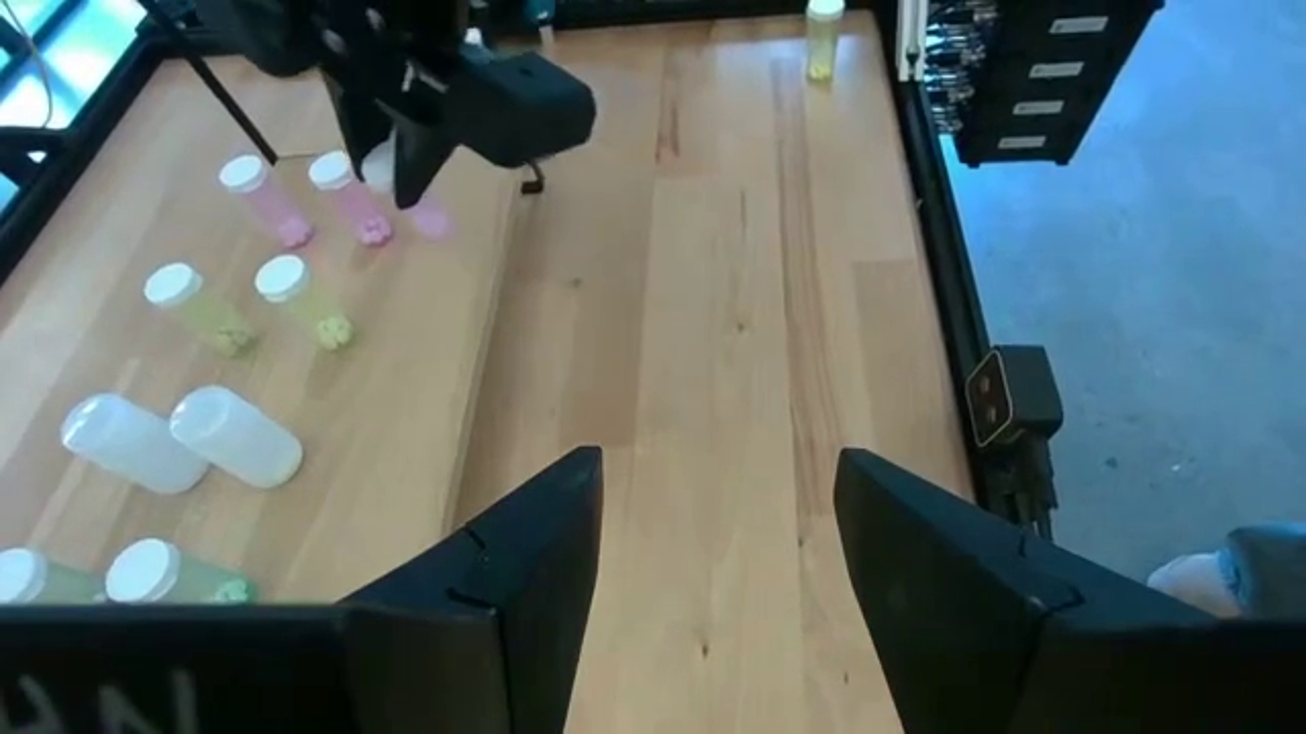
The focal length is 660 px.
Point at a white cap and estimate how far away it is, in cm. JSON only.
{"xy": [143, 573], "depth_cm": 27.2}
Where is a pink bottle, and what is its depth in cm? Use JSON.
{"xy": [247, 180], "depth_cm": 40.0}
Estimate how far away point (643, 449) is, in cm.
39.5
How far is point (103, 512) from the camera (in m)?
0.411
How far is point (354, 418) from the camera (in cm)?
37.5
